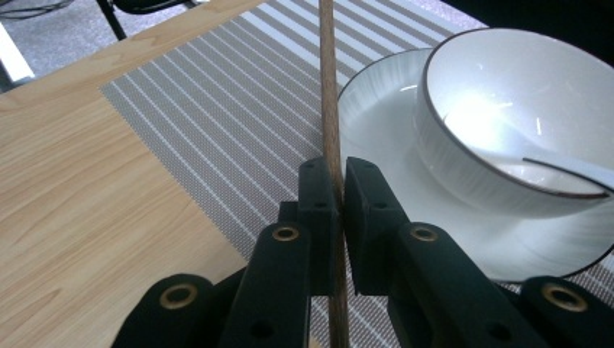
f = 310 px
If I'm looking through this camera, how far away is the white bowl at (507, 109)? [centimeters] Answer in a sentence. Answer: The white bowl at (507, 109) appears at a camera distance of 19.1 centimeters.
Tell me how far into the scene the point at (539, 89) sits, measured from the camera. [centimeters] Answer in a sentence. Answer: The range from the camera to the point at (539, 89) is 18.4 centimeters.
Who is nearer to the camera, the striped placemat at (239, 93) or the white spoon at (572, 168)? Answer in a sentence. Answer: Of the striped placemat at (239, 93) and the white spoon at (572, 168), the camera is closer to the white spoon.
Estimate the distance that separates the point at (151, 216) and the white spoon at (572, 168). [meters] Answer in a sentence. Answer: The point at (151, 216) and the white spoon at (572, 168) sit about 0.229 meters from each other.
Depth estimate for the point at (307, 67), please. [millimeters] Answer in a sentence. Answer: Measured from the camera, the point at (307, 67) is 275 millimeters away.
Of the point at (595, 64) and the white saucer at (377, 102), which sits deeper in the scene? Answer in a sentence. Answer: As for the point at (595, 64) and the white saucer at (377, 102), the farther away is the white saucer at (377, 102).
